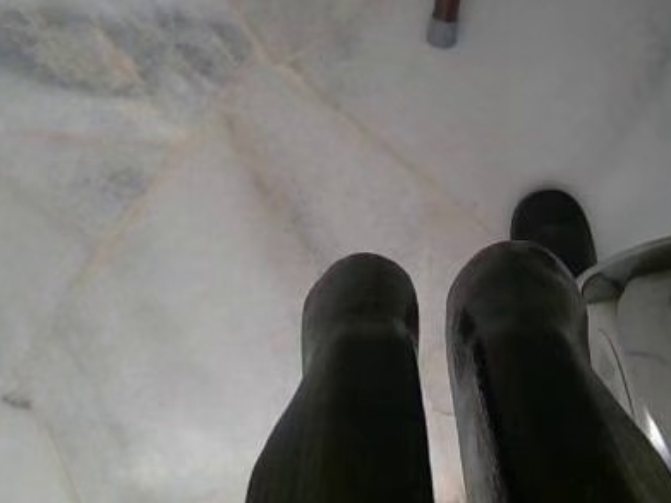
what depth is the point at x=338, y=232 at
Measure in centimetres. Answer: 60
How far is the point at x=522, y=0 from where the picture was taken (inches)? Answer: 22
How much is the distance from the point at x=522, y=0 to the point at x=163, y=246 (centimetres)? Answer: 37
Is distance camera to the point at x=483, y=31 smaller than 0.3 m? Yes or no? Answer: no
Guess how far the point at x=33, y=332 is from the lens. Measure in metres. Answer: 0.67
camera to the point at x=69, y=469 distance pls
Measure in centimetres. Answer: 68
